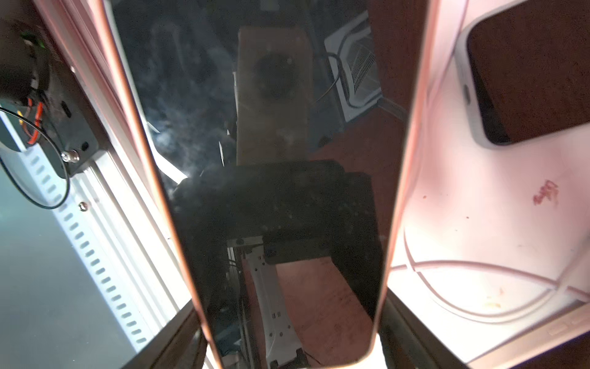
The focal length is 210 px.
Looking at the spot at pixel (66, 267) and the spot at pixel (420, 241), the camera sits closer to the spot at pixel (420, 241).
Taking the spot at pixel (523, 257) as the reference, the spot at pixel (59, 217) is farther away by 9.4 cm.
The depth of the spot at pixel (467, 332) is 15.7 cm.
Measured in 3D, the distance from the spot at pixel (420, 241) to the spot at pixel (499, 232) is 4.9 cm.
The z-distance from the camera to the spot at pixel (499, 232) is 14.1 cm.
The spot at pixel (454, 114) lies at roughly 13.4 cm from the camera.
